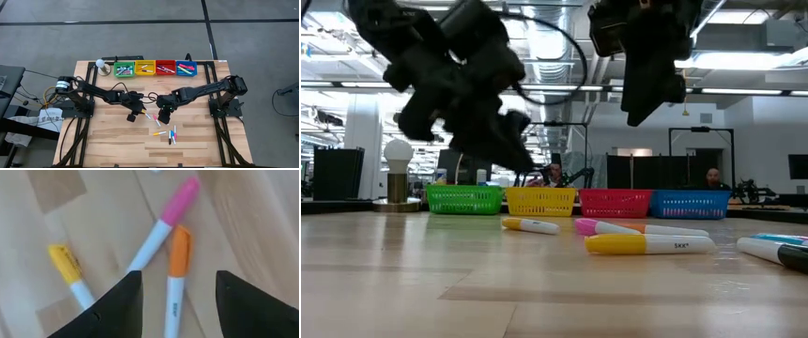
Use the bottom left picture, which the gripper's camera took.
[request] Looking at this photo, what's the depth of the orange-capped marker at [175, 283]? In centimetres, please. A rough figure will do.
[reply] approx. 22cm
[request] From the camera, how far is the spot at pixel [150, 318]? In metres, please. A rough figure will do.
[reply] approx. 0.24m
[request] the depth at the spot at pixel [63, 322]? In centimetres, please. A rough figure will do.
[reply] approx. 26cm
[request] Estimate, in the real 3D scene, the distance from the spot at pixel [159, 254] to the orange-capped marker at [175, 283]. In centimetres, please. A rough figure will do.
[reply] approx. 3cm
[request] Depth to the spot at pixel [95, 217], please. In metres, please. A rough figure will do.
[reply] approx. 0.24m
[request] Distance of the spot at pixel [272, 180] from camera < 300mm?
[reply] yep
